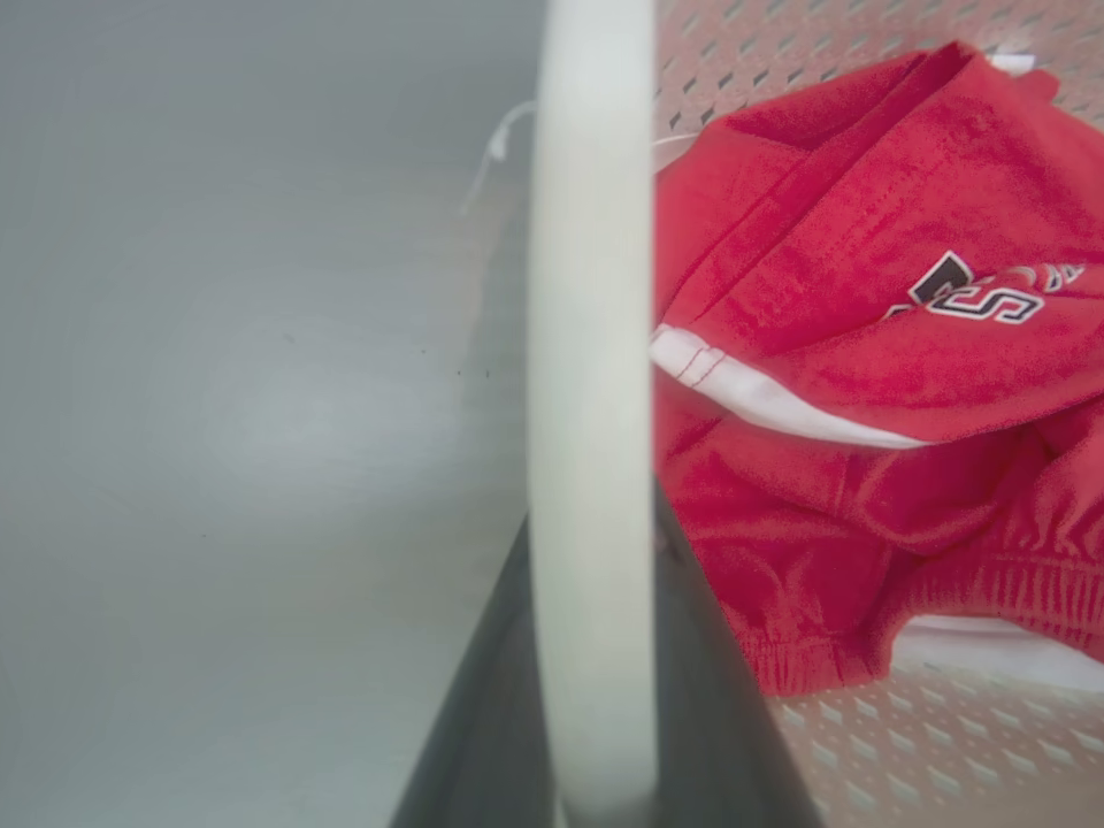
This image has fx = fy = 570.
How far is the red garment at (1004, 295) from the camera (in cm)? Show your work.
Actual span ≈ 14.9 cm
Edges: (982, 615), (1019, 79)
Span in pixels = √((1019 − 982)² + (615 − 79)²) = 537 px
Distance from the camera = focal length × actual span ÷ span in pixels = 570 × 14.9 ÷ 537 = 15.8 cm
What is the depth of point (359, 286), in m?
0.199
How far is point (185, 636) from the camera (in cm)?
20.1
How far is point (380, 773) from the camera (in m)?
0.220
